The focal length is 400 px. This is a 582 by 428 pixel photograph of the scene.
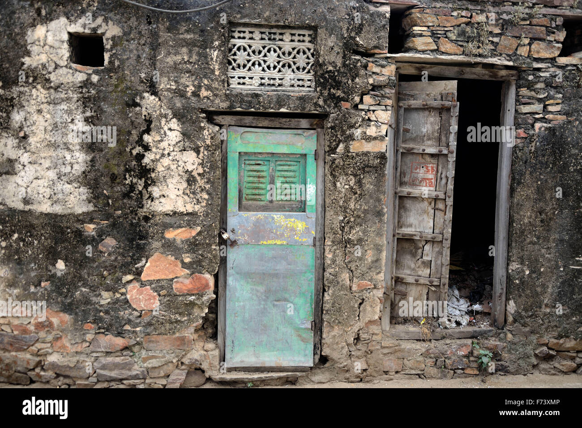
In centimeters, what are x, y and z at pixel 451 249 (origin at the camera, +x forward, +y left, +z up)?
(596, -238, -53)

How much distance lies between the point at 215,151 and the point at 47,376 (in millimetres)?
2440

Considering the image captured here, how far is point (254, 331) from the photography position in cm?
366

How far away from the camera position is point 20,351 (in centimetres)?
349

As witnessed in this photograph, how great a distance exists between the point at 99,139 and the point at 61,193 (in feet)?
1.85

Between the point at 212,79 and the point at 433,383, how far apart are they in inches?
135

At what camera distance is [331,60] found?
3.49 metres

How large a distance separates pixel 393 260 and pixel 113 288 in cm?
260

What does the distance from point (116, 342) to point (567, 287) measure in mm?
4238

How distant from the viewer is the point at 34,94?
3355mm

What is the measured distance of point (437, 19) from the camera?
143 inches

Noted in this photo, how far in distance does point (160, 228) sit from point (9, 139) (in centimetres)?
146

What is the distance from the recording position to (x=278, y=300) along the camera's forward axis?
3646 millimetres

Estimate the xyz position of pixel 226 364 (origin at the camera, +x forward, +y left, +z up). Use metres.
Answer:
(3.64, 0.58, -1.36)

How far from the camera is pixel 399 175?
3.94 meters

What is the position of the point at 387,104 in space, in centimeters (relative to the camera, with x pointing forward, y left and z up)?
(359, -86, 98)

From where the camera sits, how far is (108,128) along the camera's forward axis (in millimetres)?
3379

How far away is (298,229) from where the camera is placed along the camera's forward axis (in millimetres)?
3605
